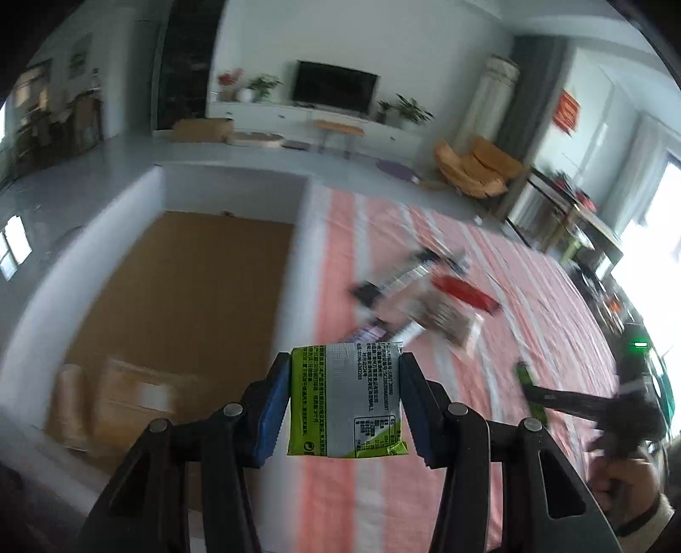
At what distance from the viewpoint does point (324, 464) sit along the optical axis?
21.6 cm

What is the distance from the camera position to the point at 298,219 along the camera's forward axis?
1.447 feet

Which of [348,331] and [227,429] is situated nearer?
[227,429]

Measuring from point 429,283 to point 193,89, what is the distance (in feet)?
10.819

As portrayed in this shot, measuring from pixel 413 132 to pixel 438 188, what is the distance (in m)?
0.786

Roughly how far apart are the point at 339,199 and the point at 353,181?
1.574 meters

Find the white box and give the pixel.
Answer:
(179, 298)

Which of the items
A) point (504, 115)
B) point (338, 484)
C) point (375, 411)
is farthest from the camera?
point (504, 115)

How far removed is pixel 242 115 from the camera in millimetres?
2204

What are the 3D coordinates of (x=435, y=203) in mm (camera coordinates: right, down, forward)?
(789, -766, 2080)

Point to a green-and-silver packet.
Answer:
(346, 402)

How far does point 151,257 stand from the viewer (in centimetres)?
32.8

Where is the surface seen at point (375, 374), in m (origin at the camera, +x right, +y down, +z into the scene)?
(0.013, 0.034, 0.105)

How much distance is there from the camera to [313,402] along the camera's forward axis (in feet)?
0.335

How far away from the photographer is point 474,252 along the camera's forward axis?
0.579m

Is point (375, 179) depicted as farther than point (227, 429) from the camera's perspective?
Yes

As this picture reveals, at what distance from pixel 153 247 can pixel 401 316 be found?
1.347 feet

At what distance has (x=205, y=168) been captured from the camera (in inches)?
14.45

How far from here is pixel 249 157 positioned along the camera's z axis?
6.488ft
